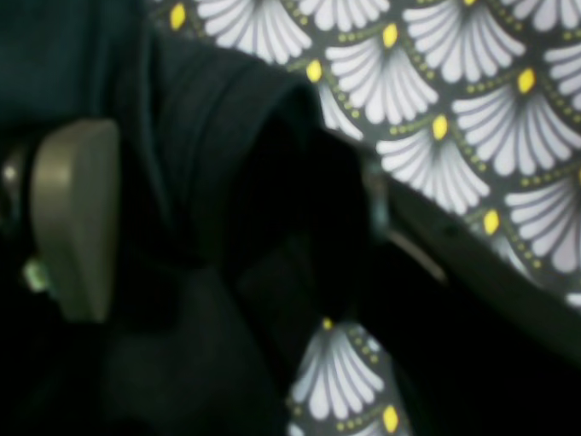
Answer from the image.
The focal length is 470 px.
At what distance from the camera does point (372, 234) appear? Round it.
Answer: 3 in
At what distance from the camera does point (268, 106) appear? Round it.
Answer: 4 in
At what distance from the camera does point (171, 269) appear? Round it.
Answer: 4 in
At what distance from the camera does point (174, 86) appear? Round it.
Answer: 4 in
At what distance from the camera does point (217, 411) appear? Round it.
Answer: 4 in
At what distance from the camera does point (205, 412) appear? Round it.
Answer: 4 in
